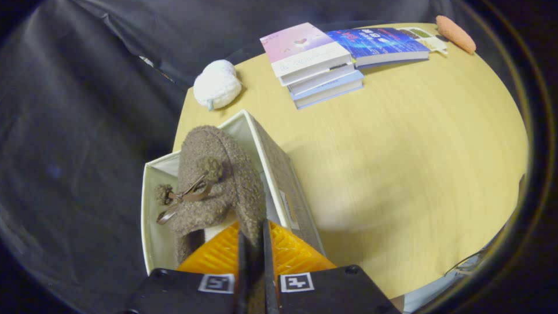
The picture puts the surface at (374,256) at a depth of 23 cm.
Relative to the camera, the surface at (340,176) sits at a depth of 32 cm.
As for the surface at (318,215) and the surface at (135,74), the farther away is the surface at (135,74).
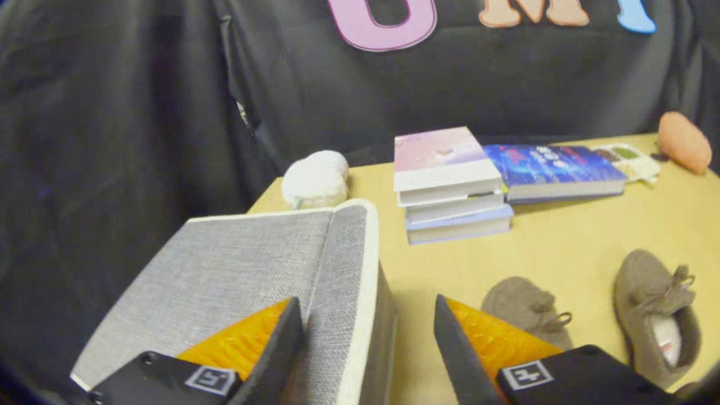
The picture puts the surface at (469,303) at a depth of 33 cm.
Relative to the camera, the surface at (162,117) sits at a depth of 55 cm.
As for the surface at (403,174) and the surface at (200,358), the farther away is the surface at (403,174).
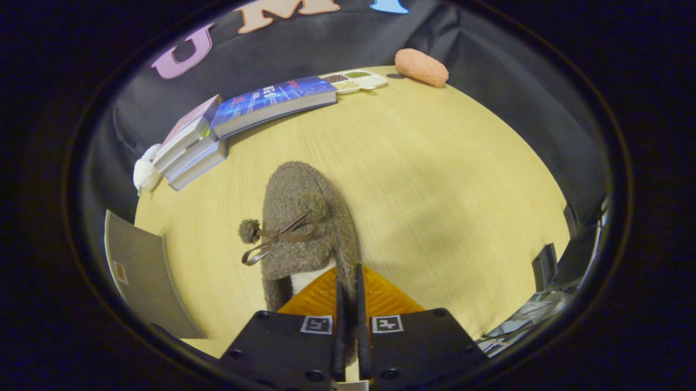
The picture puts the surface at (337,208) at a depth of 16 cm.
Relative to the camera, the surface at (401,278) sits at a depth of 17 cm.
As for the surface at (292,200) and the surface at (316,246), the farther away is the surface at (292,200).
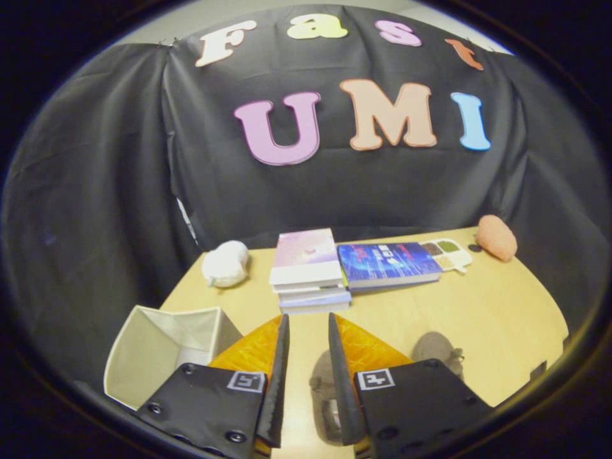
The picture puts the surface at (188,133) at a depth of 68 cm.
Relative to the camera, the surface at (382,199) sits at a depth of 79 cm.
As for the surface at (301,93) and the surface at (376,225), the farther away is the surface at (376,225).
